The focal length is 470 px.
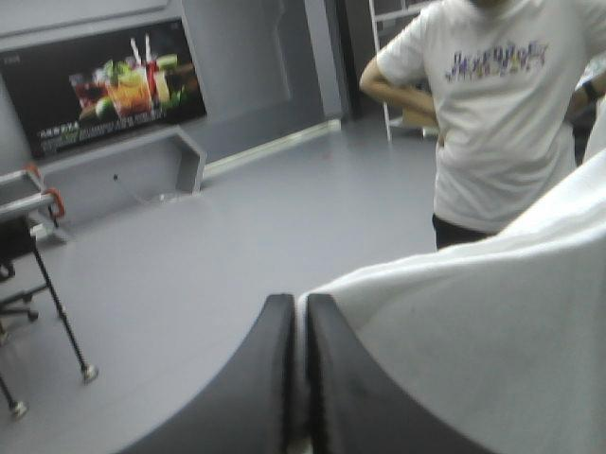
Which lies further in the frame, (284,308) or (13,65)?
(13,65)

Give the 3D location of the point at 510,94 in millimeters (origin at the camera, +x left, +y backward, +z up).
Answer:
(-466, -1040, 242)

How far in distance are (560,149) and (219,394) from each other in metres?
1.197

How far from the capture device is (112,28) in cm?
350.8

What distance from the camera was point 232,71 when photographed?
4.085 metres

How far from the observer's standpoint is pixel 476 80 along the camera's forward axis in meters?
1.062

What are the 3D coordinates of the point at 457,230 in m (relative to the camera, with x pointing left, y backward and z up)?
(-0.441, -1.307, -0.074)

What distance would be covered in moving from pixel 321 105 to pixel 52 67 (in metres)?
2.302

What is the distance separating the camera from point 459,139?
115.6cm

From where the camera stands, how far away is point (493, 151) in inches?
43.62

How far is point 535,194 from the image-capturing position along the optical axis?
3.693 feet

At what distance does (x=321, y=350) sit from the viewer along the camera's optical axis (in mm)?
89

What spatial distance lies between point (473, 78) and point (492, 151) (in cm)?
17.9

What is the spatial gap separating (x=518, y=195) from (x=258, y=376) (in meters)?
1.192

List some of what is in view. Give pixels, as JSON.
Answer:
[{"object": "T-shirt", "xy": [492, 322]}]

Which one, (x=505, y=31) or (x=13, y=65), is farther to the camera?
(x=13, y=65)

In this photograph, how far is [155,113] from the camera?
3.817 meters

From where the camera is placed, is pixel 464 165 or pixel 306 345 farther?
pixel 464 165
